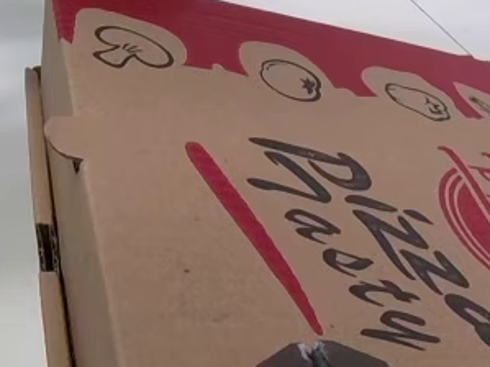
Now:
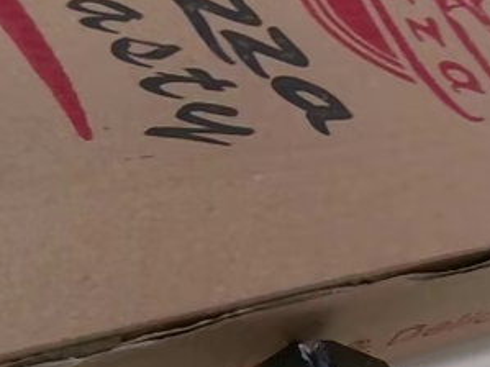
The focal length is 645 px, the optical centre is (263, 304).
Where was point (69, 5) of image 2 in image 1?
[286, 216]
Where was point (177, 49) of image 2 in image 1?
[371, 263]
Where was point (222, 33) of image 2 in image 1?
[400, 252]
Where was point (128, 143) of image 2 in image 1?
[350, 339]
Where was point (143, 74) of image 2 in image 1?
[350, 282]
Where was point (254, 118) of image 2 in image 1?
[438, 328]
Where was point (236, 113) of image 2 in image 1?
[424, 323]
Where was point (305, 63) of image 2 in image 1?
[466, 284]
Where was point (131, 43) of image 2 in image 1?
[337, 253]
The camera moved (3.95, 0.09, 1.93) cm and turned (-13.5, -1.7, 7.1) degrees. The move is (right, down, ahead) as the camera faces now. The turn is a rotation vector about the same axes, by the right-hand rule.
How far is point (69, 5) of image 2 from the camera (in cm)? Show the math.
Same point in image 1: (286, 216)
Lens distortion: small
Without the rotation = (286, 216) rotated by (13.5, 1.7, -7.1) degrees = (286, 49)
Parallax in x = 286 - 69 = 217 px
Pixels from centre = 286 - 263 = 23 px
Depth = (focal length · move right - pixels from centre · move ahead) / parallax = (645 · 3.95 - 23 · 1.93) / 217 = (2547.75 - 44.39) / 217 = 2503.36 / 217 = 11.5 cm
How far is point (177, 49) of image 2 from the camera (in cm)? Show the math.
Same point in image 1: (371, 263)
Lens distortion: small
Without the rotation = (371, 263) rotated by (13.5, 1.7, -7.1) degrees = (380, 90)
Parallax in x = 380 - 177 = 203 px
Pixels from centre = 380 - 263 = 117 px
Depth = (focal length · move right - pixels from centre · move ahead) / parallax = (645 · 3.95 - 117 · 1.93) / 203 = (2547.75 - 225.81) / 203 = 2321.94 / 203 = 11.4 cm
